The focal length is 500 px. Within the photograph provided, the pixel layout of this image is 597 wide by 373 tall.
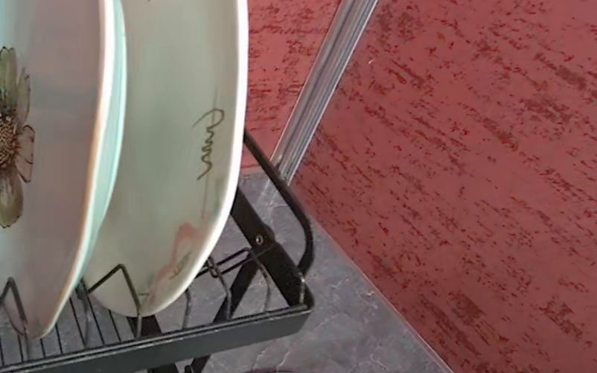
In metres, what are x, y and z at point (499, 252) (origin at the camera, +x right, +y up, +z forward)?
(0.223, -0.074, 0.673)

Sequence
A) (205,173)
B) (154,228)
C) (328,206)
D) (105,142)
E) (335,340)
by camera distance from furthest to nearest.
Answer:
(328,206), (335,340), (154,228), (205,173), (105,142)

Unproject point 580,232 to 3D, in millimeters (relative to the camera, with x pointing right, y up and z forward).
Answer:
(279, -47, 616)

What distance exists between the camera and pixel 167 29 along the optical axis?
0.23 metres

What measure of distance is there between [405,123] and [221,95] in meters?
0.58

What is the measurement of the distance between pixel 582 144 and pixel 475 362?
275 mm

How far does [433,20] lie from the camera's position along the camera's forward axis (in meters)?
0.70

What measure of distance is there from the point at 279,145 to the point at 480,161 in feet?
0.99

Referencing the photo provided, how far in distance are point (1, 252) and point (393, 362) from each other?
48.8cm

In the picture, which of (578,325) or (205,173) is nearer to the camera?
(205,173)

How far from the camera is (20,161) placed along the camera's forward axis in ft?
0.82

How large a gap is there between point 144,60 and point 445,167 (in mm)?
529

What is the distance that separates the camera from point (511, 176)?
25.84 inches

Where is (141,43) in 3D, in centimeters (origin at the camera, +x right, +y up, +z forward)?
(-8.0, 6.7, 24.5)

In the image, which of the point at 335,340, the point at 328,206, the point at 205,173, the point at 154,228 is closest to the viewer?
the point at 205,173

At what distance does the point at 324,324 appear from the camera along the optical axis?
61.9 centimetres

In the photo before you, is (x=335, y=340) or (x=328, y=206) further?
(x=328, y=206)

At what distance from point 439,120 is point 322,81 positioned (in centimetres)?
18.0

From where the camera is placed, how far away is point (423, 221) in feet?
2.41

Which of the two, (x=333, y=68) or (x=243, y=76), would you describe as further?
(x=333, y=68)

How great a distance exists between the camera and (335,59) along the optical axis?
779 mm

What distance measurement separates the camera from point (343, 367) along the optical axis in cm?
58.0

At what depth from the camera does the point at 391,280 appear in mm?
780
